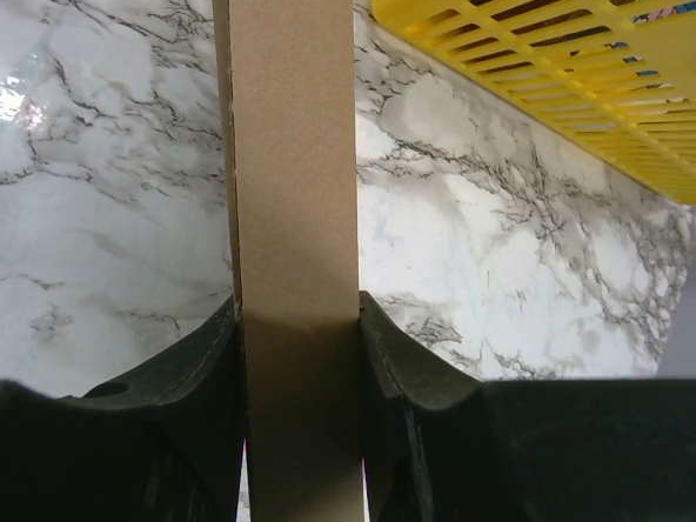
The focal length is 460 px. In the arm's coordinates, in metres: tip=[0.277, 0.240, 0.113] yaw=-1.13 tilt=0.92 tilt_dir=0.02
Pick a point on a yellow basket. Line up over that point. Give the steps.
Yellow basket: at (546, 31)
Where the gripper would land: (220, 271)
Gap right in the picture ≈ 0.128 m
Gap up in the picture ≈ 0.111 m
Picture right, in the arm's axes = (cos(yaw), sin(yaw)) = (cos(-1.13), sin(-1.13)) = (0.427, -0.904)
Picture up, in the arm's axes = (-sin(yaw), cos(yaw)) = (0.904, 0.427)
Move = gap right * picture right + gap up * picture up = 0.128 * (0.427, -0.904) + 0.111 * (0.904, 0.427) = (0.155, -0.068) m
Goal = tip + move = (0.277, 0.240) + (0.155, -0.068) = (0.432, 0.172) m
Distance to move = sqrt(0.155^2 + (-0.068)^2) = 0.169 m
Lined up before the move (within 0.02 m)? 0.169 >= 0.02, so no
